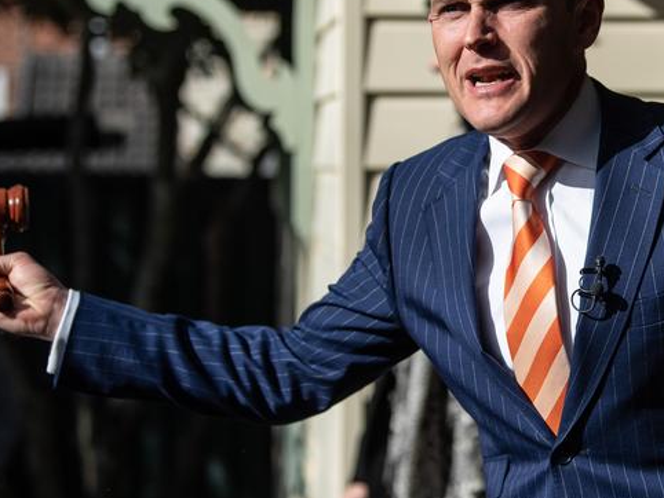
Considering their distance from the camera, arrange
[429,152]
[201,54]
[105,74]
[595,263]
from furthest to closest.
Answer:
[105,74]
[201,54]
[429,152]
[595,263]

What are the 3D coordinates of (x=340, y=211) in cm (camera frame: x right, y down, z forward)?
(3, -11, 494)

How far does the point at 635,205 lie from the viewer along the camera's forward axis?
2.49 meters

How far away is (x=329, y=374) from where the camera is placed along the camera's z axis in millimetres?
2875

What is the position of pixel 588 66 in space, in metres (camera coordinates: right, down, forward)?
(0.73, -0.52, 4.61)

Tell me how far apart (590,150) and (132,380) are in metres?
0.88

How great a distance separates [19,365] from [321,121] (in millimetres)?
3011

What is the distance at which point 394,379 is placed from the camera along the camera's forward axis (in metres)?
4.28

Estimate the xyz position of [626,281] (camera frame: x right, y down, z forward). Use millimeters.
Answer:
(443, 49, 2450)

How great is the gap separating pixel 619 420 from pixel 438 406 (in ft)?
5.63

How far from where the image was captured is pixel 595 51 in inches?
181

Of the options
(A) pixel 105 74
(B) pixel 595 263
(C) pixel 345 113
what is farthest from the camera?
(A) pixel 105 74

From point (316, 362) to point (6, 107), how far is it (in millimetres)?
20983

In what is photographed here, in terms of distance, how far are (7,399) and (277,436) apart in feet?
4.21

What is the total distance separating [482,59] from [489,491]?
2.37ft

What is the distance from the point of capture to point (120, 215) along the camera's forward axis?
9.29 metres

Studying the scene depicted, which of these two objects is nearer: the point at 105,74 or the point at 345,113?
the point at 345,113

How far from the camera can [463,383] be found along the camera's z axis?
8.69 feet

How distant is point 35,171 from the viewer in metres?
9.32

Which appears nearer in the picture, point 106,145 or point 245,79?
point 245,79

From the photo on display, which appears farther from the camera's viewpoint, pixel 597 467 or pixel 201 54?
pixel 201 54

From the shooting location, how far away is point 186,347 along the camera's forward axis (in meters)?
2.87

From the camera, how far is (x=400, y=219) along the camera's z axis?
112 inches
